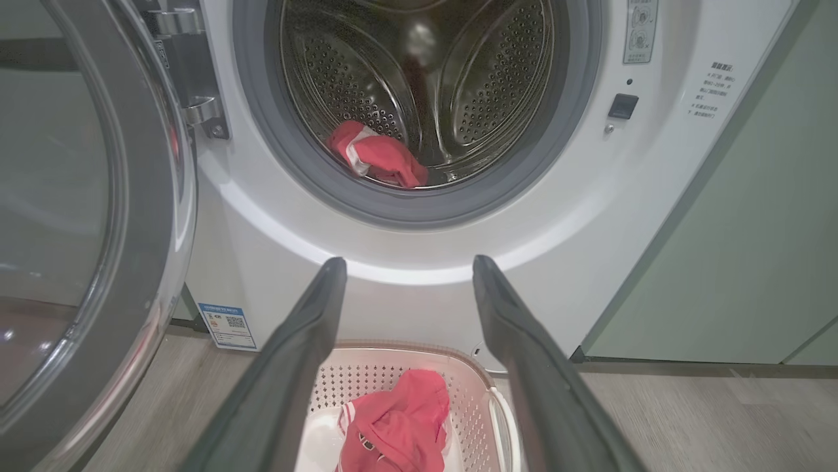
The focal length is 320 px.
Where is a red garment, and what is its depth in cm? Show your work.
Pixel: (382, 153)
Opposite edges: (331, 135), (427, 179)
Size in pixels = √((427 - 331)² + (179 - 135)²) = 106 px
Physical size ≈ 14.3 cm
Depth = focal length · physical size / size in pixels = 320 · 14.3 / 106 = 43.2 cm
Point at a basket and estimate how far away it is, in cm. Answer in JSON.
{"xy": [362, 369], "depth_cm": 48.5}
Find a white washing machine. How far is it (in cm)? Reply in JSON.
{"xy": [554, 194], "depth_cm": 37.2}
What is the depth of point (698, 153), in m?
0.318
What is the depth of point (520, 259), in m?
0.415
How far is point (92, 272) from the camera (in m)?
0.224
